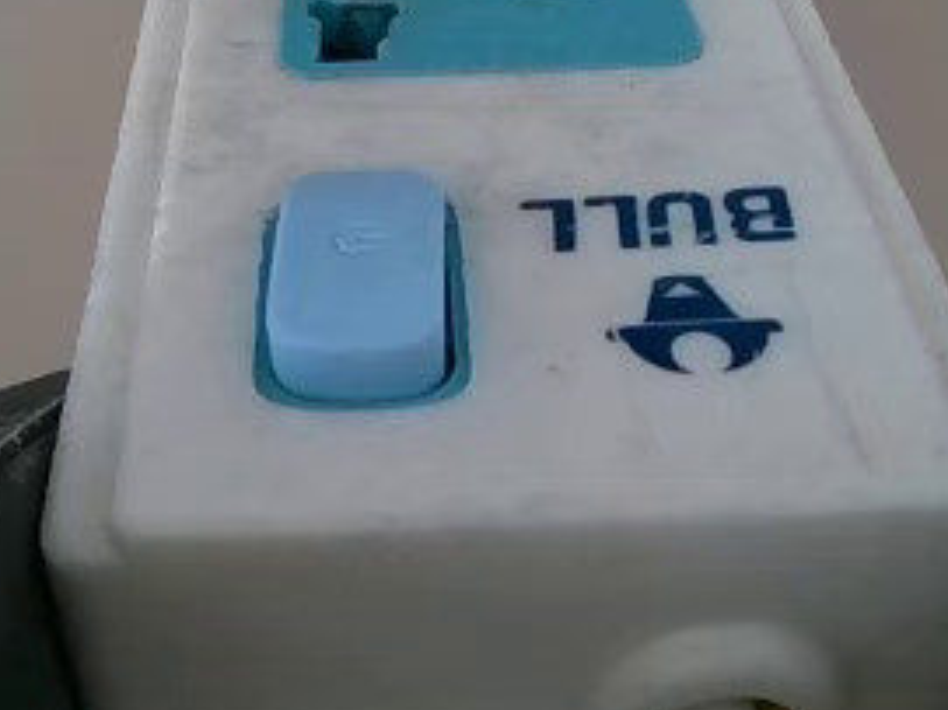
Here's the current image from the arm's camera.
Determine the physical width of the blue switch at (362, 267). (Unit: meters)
0.011
